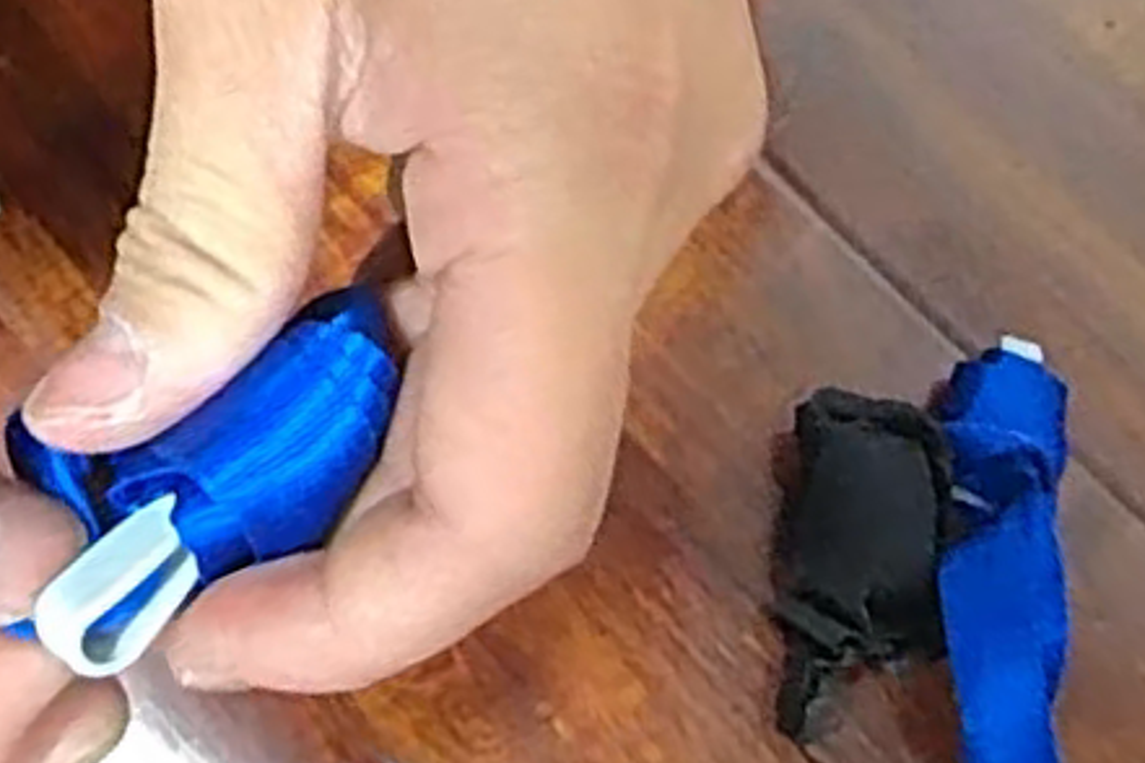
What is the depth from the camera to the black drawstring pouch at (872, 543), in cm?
30.2
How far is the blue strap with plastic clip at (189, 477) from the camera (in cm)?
15.6
